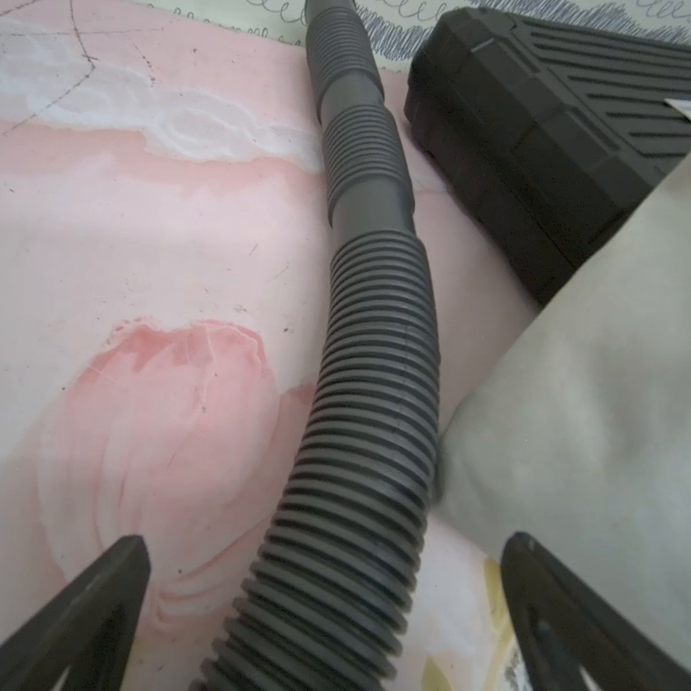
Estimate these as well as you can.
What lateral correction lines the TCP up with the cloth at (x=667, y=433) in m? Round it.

right: 0.09

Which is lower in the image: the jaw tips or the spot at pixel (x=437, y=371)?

the jaw tips

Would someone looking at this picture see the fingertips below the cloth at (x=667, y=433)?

yes

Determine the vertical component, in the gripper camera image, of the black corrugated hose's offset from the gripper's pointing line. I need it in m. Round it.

down: 0.01

